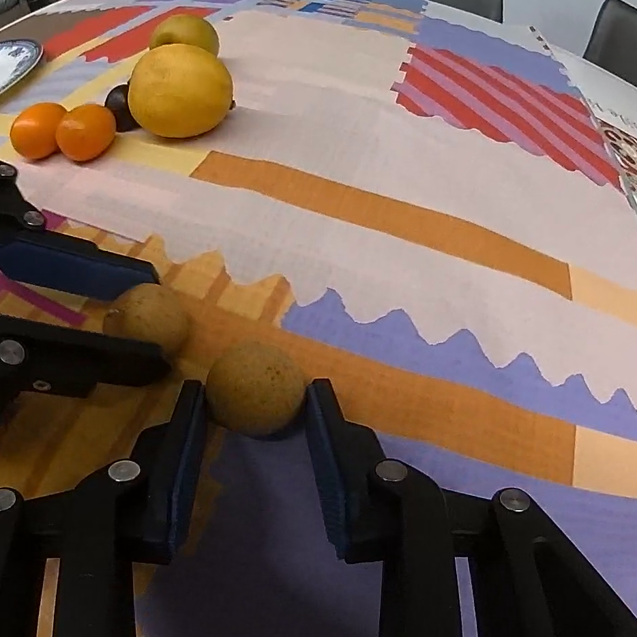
Quick check: width of the speckled tan fruit at (x=255, y=386)?
1: 0.006 m
2: 0.026 m
3: 0.013 m
Answer:
2
Which is farther away in this picture, the large yellow fruit at (x=179, y=87) or the speckled tan fruit at (x=255, y=386)?
1: the speckled tan fruit
2: the large yellow fruit
Answer:
2
Work out how far the large yellow fruit at (x=179, y=87) is from the speckled tan fruit at (x=255, y=386).
1: 0.255 m
2: 0.049 m
3: 0.147 m
4: 0.085 m
Answer:
3
